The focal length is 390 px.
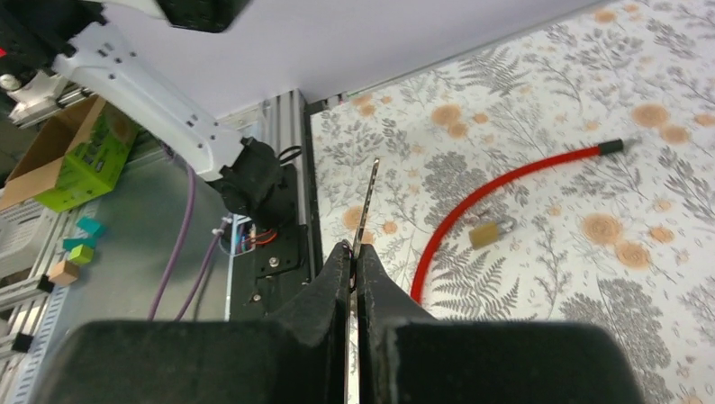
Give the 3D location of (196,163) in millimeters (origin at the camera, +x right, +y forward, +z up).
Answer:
(-192, 463, 46)

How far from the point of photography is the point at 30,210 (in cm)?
108.3

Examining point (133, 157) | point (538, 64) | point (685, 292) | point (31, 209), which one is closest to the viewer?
point (685, 292)

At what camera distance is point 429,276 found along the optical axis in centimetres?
47.3

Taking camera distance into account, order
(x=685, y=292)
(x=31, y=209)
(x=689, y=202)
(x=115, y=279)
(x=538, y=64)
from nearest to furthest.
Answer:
(x=685, y=292)
(x=689, y=202)
(x=538, y=64)
(x=115, y=279)
(x=31, y=209)

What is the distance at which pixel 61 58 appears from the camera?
0.361 metres

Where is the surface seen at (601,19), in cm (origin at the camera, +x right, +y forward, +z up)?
(39.1, 61.9, 29.3)

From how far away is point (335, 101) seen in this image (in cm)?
76.2

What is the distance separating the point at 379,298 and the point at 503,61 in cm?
64.8

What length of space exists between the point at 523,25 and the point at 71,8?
0.685 meters

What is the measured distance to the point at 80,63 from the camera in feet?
1.203

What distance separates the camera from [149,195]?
75.6cm

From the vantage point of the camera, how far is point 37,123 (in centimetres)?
116.7

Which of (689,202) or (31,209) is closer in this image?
(689,202)

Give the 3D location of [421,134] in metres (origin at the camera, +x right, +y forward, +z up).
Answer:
(0.100, 0.608, 0.105)

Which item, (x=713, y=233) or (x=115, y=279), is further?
(x=115, y=279)

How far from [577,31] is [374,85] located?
0.356m

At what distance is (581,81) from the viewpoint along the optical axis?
562mm

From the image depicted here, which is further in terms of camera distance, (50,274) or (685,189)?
(50,274)

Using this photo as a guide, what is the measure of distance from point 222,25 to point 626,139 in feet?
1.611

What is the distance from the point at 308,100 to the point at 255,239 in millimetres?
357

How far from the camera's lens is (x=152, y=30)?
66.1 cm

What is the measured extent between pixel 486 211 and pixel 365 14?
424 millimetres
